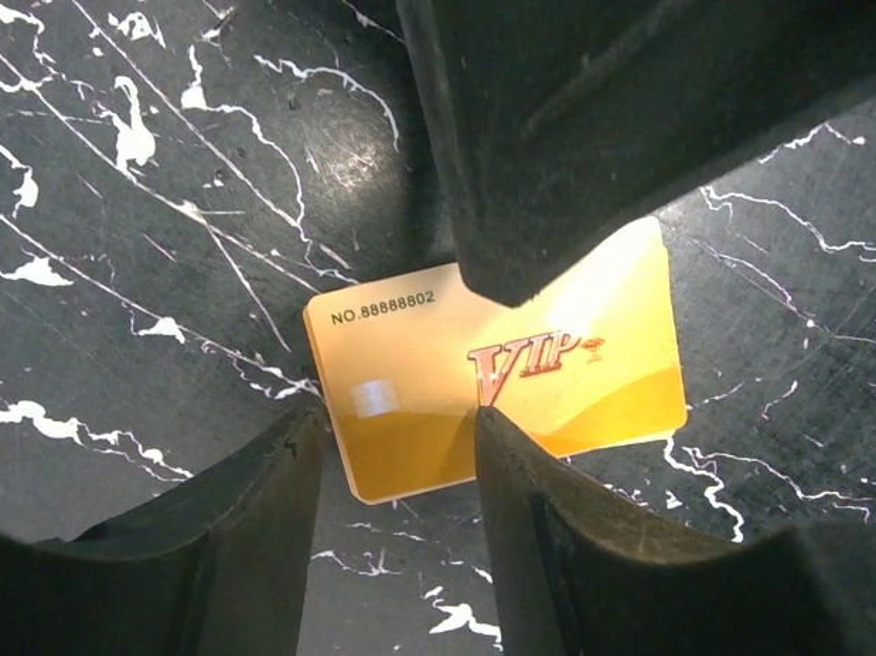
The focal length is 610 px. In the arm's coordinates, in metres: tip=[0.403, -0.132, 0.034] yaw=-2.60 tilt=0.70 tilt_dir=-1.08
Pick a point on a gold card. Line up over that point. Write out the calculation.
Gold card: at (426, 352)
Where the gripper would land: (394, 415)
Offset right in the image: about 0.007 m
Offset up in the image: about 0.016 m
Image right, in the arm's axes = (cos(yaw), sin(yaw)) = (cos(-2.60), sin(-2.60)) = (-0.857, -0.516)
Image up, in the arm's axes = (-sin(yaw), cos(yaw)) = (0.516, -0.857)
Move = offset right * image right + offset up * image up = 0.007 * (-0.857, -0.516) + 0.016 * (0.516, -0.857) = (0.002, -0.017) m
New position = tip + move = (0.403, -0.132) + (0.002, -0.017) = (0.405, -0.149) m
Length of the move = sqrt(0.002^2 + (-0.017)^2) = 0.017 m
Already lined up (within 0.02 m)? 0.017 < 0.02, so yes
